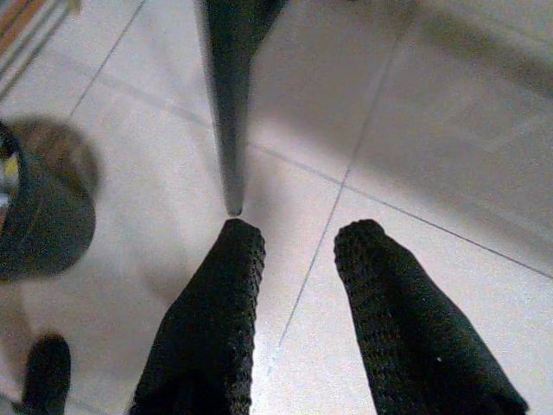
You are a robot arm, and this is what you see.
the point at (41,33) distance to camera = 701 millimeters
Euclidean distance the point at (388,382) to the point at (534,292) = 810 millimeters
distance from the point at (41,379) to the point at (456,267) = 762 millimeters
